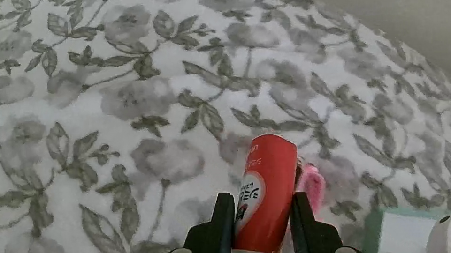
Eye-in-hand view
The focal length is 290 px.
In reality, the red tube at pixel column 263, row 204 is 0.02 meters wide.
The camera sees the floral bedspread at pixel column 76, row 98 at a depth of 0.25 meters.
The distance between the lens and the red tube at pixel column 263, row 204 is 0.11 meters.
